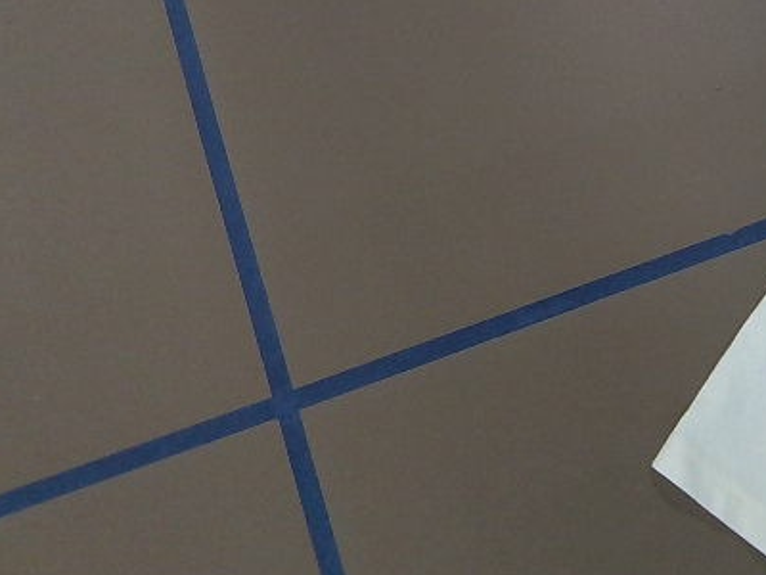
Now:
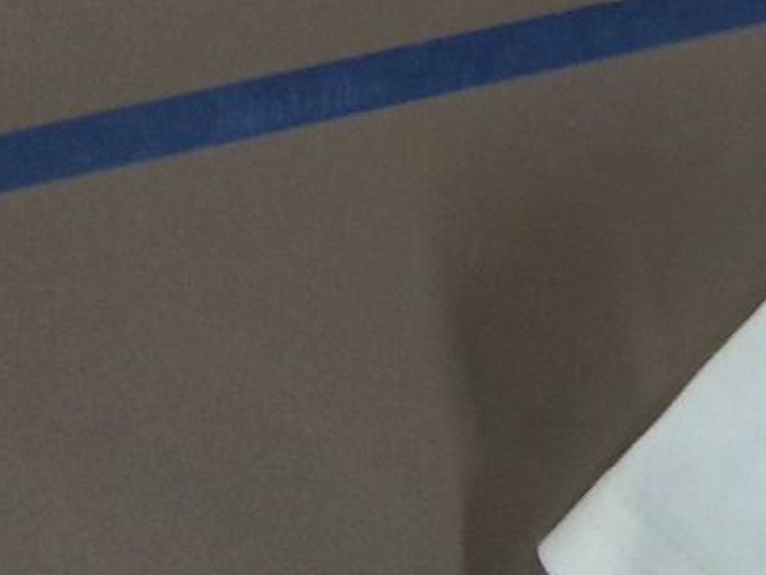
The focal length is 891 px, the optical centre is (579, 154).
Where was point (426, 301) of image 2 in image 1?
[597, 378]
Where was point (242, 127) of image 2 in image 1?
[525, 322]
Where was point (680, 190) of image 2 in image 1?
[681, 326]
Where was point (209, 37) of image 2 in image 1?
[510, 292]
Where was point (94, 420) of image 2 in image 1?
[483, 438]
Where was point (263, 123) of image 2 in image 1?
[532, 320]
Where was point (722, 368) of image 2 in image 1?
[707, 389]
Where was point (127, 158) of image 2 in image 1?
[486, 339]
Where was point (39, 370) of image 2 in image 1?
[462, 421]
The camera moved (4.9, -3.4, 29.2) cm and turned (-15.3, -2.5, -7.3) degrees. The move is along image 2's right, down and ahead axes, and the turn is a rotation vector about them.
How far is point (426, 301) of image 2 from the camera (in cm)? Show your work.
Match in image 1: (597, 378)
Lens distortion: small
Corrected for the turn = (597, 378) rotated by (15.3, 2.5, 7.3) degrees = (622, 139)
Disparity in x = 622 − 426 = 196 px
Pixels from centre = 622 − 579 = 43 px
Depth = (focal length × move right − pixels from centre × move ahead) ÷ disparity = (891 × 4.9 − 43 × 29.2) ÷ 196 = (4365.9 − 1255.6) ÷ 196 = 3110.3 ÷ 196 = 15.9 cm
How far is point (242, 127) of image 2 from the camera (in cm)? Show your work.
Match in image 1: (525, 322)
Lens distortion: small
Corrected for the turn = (525, 322) rotated by (15.3, 2.5, 7.3) degrees = (559, 77)
Disparity in x = 559 − 242 = 317 px
Pixels from centre = 559 − 579 = -20 px
Depth = (focal length × move right − pixels from centre × move ahead) ÷ disparity = (891 × 4.9 − (-20) × 29.2) ÷ 317 = (4365.9 − (-584)) ÷ 317 = 4949.9 ÷ 317 = 15.6 cm
